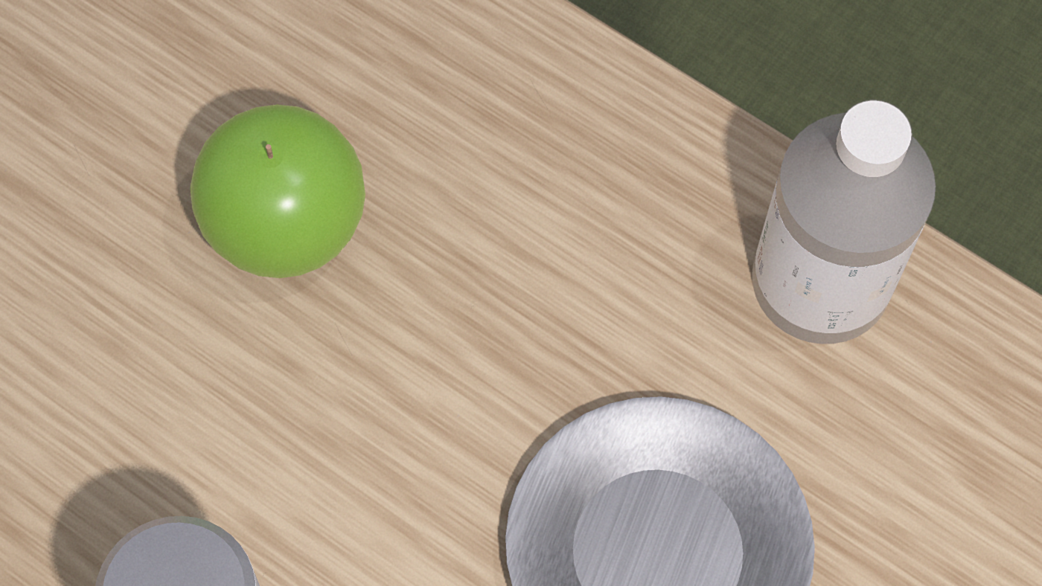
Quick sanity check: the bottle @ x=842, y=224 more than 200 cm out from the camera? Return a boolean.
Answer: false
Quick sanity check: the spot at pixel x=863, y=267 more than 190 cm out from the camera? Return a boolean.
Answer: false
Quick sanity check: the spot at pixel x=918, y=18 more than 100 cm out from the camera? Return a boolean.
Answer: true
